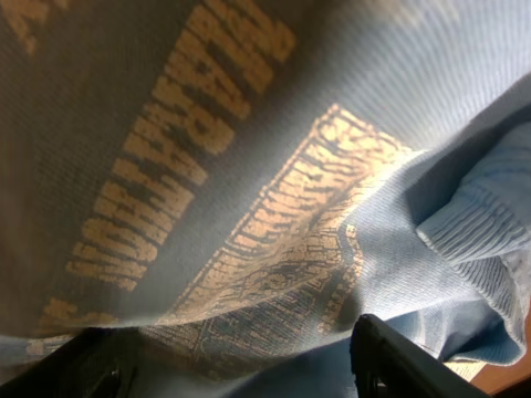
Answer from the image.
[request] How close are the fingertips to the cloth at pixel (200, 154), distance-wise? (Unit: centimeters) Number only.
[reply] 5.2
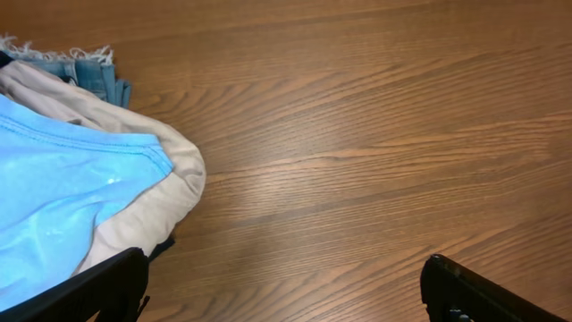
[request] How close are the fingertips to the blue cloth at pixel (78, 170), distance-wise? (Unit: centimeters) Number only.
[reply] 25.4
